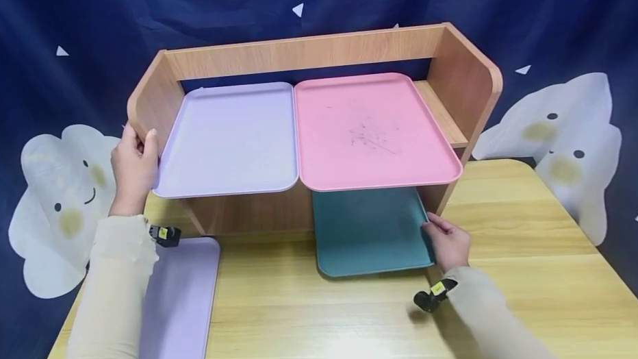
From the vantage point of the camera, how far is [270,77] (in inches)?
24.20

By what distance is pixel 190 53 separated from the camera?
1.722 feet

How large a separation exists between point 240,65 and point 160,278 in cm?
48.8

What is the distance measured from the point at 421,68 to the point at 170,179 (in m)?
0.498

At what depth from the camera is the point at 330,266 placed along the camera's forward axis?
2.073 feet

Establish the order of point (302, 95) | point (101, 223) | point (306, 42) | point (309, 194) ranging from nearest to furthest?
point (101, 223) → point (306, 42) → point (302, 95) → point (309, 194)

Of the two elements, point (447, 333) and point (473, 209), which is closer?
point (447, 333)

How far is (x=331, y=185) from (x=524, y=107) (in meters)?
0.526

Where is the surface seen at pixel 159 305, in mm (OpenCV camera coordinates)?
(-297, 261, 590)

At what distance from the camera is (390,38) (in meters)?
0.542

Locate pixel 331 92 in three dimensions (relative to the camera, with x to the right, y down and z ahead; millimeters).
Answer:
(23, -183, 604)

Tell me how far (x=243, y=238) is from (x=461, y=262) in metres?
0.407

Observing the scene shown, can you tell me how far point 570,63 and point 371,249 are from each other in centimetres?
53.4

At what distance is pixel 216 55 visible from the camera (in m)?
0.533

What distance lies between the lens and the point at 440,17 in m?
0.545

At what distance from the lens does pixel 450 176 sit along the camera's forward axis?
0.459 m

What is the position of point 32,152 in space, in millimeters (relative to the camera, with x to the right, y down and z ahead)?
(-501, -50, 509)

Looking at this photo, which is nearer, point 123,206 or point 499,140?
point 123,206

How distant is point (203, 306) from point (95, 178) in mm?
390

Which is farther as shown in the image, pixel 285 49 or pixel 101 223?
pixel 285 49

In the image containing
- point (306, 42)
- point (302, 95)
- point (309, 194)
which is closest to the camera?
point (306, 42)

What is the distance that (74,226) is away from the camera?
0.595 metres

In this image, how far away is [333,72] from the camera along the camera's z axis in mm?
608
